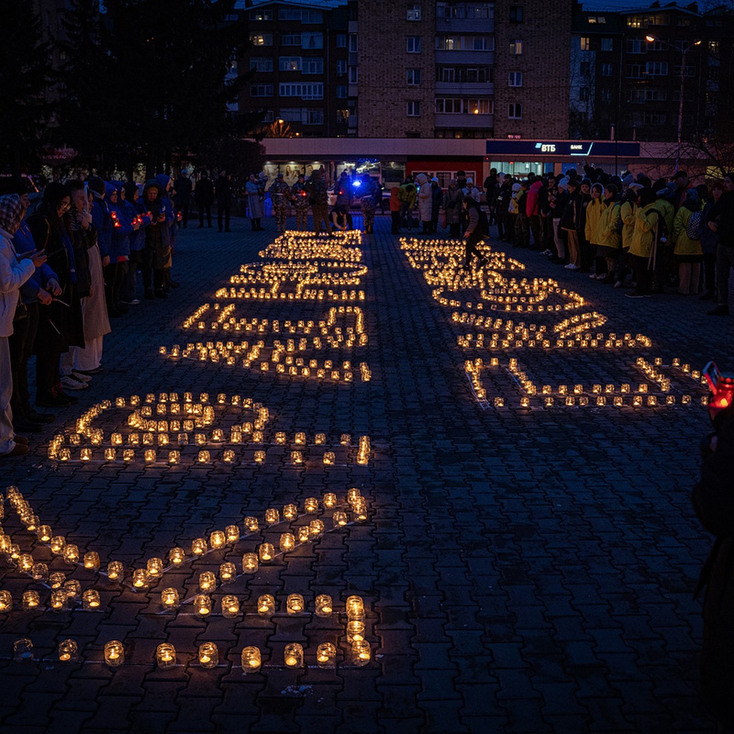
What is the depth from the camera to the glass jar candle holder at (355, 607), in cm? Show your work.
Edge pixels: (355, 595), (355, 620)
True span across the line of sight: about 12.9 cm
Span in pixels = 620 - 595 = 25 px
Focal length: about 1030 px
Depth = focal length * true span / span in pixels = 1030 * 12.9 / 25 = 531.5 cm
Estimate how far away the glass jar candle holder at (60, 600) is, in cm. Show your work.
Edge pixels: (60, 588), (60, 610)
True span across the line of sight: about 11.7 cm
Span in pixels = 610 - 588 = 22 px
Depth = focal length * true span / span in pixels = 1030 * 11.7 / 22 = 547.8 cm
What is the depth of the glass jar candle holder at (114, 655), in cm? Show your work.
Edge pixels: (114, 640), (114, 666)
True span across the line of sight: about 12.5 cm
Span in pixels = 666 - 640 = 26 px
Depth = focal length * true span / span in pixels = 1030 * 12.5 / 26 = 495.2 cm
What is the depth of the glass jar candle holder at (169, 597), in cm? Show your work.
Edge pixels: (170, 587), (170, 610)
True span across the line of sight: about 12.2 cm
Span in pixels = 610 - 587 = 23 px
Depth = focal length * true span / span in pixels = 1030 * 12.2 / 23 = 546.3 cm
